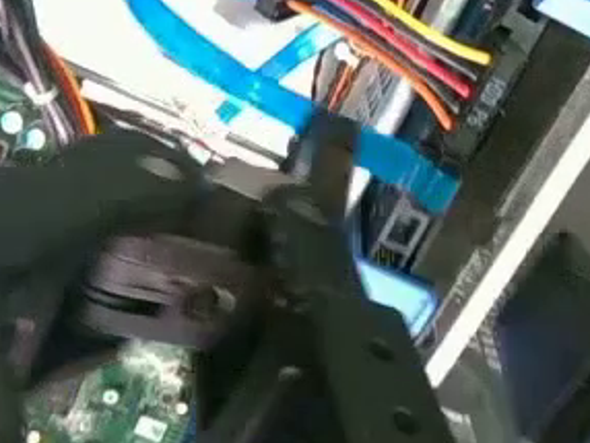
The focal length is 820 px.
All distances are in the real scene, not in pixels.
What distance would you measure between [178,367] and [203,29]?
0.148m

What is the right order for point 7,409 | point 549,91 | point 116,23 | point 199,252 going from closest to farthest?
1. point 7,409
2. point 199,252
3. point 549,91
4. point 116,23

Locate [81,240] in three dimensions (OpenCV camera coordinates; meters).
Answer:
(-0.023, 0.002, 0.092)

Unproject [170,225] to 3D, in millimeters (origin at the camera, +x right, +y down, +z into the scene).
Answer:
(-15, 1, 104)

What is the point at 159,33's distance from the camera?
170mm

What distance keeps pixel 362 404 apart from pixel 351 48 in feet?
0.575

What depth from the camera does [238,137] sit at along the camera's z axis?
0.906ft

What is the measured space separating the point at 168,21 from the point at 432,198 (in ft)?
0.210

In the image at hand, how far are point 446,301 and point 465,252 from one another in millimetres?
14

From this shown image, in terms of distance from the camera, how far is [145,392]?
37.7 cm

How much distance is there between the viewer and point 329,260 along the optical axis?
107 millimetres

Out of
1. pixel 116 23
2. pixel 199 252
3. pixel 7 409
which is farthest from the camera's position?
pixel 116 23

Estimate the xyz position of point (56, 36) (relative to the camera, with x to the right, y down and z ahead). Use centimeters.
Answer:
(-8.9, -7.0, 32.4)

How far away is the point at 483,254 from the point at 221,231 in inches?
3.69

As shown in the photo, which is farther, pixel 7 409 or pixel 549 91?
pixel 549 91

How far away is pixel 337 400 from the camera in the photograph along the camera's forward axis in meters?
0.078

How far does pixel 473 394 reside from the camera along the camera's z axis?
0.715 ft

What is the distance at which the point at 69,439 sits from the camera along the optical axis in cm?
39.1

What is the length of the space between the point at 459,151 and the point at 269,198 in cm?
6.7

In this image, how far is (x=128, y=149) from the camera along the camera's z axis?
10.9cm

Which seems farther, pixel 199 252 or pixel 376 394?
pixel 199 252

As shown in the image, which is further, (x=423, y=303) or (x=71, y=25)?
(x=71, y=25)

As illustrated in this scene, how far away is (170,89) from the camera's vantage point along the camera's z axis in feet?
1.085
